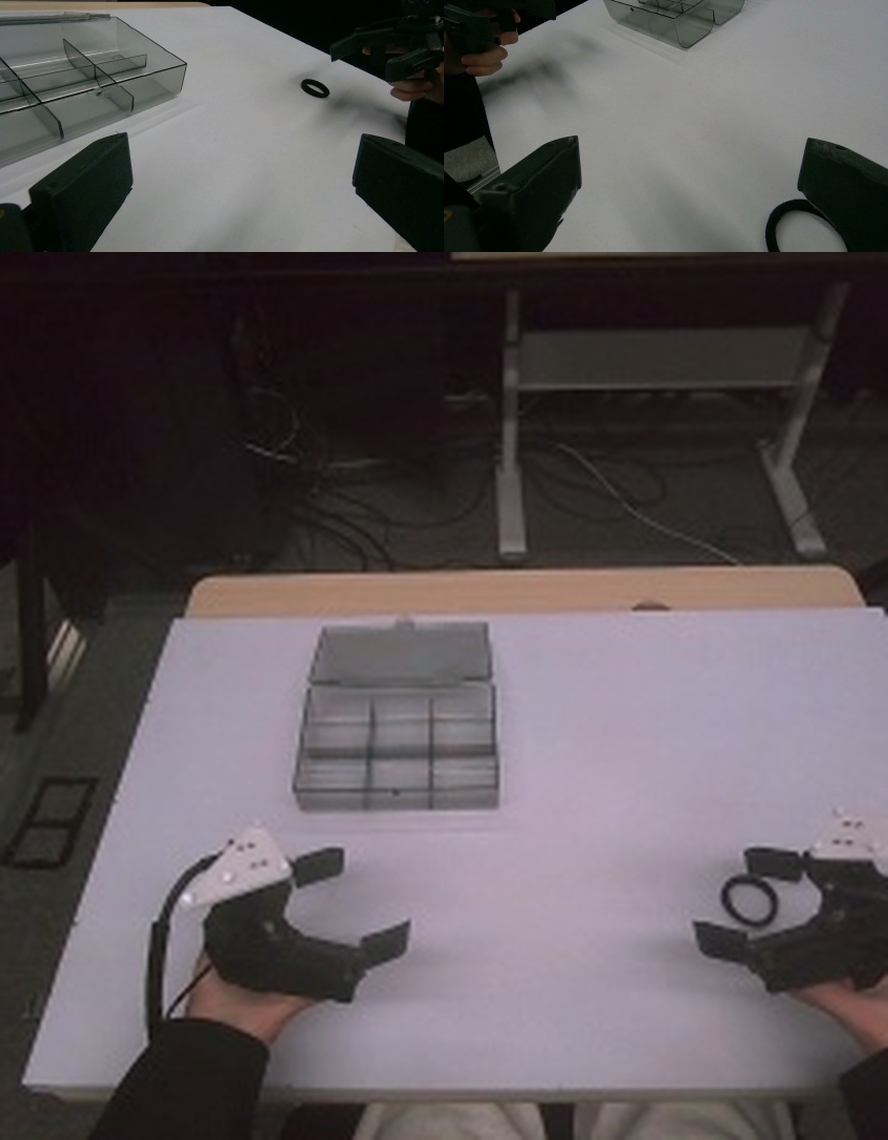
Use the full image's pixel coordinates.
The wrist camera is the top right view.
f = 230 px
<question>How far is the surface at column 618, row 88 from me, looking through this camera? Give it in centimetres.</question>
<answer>Looks like 27.2 centimetres.</answer>
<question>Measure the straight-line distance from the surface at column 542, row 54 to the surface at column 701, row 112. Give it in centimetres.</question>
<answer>Best guess: 33.6 centimetres.</answer>
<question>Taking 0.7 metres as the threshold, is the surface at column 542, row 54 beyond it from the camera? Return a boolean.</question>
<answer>false</answer>
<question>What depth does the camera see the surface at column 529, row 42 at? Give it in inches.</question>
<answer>The surface at column 529, row 42 sits about 18.2 inches away.</answer>
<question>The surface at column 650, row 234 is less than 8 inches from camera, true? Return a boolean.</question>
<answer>true</answer>
